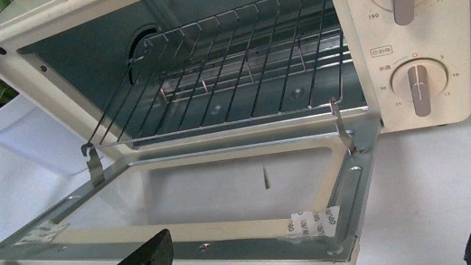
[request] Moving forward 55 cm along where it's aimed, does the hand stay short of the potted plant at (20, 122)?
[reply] no
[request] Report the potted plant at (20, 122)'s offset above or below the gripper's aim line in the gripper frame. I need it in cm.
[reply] down 10 cm
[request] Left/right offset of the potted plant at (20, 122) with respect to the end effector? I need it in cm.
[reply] left 30 cm
